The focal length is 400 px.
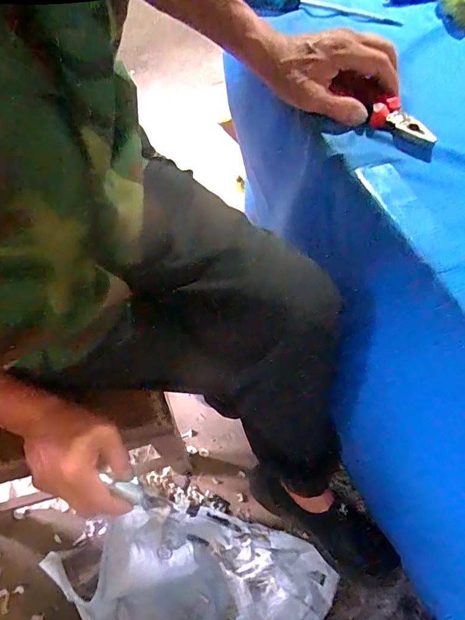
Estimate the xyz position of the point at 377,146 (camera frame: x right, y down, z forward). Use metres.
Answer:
(0.153, -0.173, 0.425)

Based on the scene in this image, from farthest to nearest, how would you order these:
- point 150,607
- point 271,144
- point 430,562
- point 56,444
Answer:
1. point 150,607
2. point 430,562
3. point 271,144
4. point 56,444

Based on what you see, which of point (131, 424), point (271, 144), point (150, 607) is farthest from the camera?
point (150, 607)

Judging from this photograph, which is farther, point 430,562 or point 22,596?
point 22,596

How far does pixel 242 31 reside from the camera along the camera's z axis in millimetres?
422

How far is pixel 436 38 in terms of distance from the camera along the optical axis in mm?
579

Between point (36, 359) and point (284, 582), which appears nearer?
point (36, 359)

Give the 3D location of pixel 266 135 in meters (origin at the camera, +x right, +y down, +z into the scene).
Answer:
(0.045, -0.230, 0.535)

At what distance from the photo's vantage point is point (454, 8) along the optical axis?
56.6 cm

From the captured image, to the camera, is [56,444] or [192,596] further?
[192,596]

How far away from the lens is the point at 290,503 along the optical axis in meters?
0.660

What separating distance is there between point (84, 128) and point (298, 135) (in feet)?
0.900

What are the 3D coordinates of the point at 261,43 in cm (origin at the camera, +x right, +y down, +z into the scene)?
(3.0, -27.7, 42.5)

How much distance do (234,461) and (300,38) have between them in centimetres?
76.5

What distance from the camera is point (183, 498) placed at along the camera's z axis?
796mm

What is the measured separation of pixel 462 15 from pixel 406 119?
0.913 ft

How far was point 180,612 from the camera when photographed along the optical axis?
2.249ft

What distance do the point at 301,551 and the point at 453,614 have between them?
0.893 feet

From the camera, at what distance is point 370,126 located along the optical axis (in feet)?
1.409

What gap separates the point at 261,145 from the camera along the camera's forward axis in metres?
0.548

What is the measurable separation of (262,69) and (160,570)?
2.562 ft

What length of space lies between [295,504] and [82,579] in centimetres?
38.1

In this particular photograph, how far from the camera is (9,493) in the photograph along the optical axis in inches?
31.20
